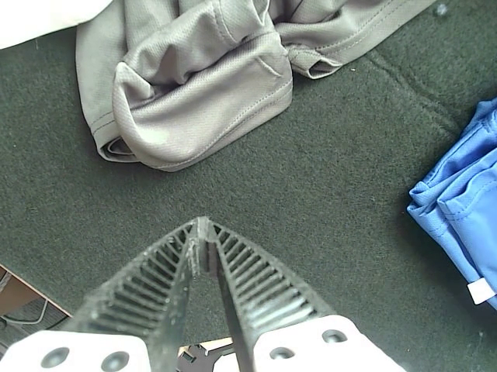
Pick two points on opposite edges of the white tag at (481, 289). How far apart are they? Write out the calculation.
Real span ≈ 1.5 cm
Opposite edges: (477, 280), (486, 300)
Apparent span = sqrt((486 - 477)^2 + (300 - 280)^2) = 22 px
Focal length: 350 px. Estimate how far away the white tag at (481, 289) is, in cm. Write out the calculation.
Distance from the camera = focal length * real span / apparent span = 350 * 1.5 / 22 = 23.9 cm
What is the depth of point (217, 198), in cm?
25.8
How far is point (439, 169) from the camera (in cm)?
22.9
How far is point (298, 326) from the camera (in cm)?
8.2
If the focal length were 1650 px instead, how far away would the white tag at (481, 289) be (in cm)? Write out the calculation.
Distance from the camera = focal length * real span / apparent span = 1650 * 1.5 / 22 = 112.5 cm
